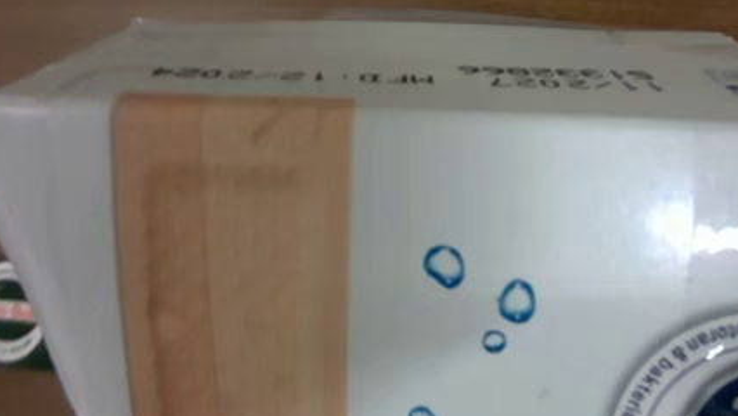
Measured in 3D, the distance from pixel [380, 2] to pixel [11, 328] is 28.0 cm.
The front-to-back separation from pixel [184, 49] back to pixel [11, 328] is 27.3 cm.
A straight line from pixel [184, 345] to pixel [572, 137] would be 4.5 cm long.
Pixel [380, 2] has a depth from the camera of 31.0 cm.
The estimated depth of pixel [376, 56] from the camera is 6.6 cm.
